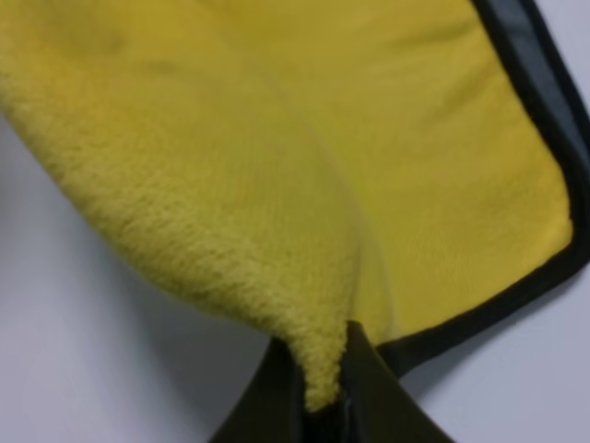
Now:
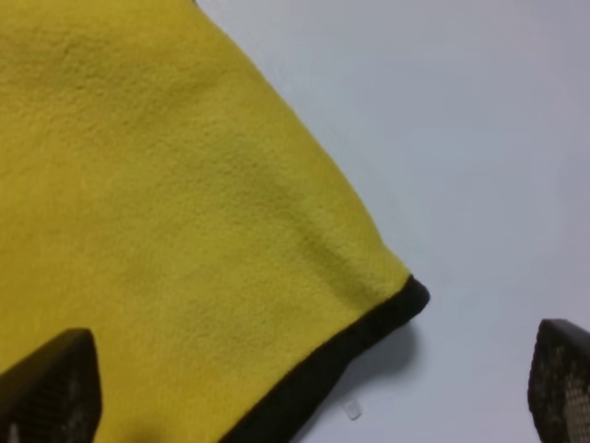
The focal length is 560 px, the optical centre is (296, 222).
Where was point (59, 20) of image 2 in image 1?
out of view
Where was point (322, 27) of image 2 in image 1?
out of view
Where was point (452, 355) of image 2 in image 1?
out of view
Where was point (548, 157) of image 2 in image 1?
out of view
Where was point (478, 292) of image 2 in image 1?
out of view
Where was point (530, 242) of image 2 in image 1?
out of view
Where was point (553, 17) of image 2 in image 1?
out of view
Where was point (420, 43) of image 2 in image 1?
out of view
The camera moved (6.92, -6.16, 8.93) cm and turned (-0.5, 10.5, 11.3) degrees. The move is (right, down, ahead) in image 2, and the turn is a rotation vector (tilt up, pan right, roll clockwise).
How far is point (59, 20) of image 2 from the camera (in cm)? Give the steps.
Match in image 1: out of view, so can't triangulate
Depth ≈ 16.9 cm
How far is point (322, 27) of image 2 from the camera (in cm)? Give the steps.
Match in image 1: out of view, so can't triangulate
Depth ≈ 21.1 cm
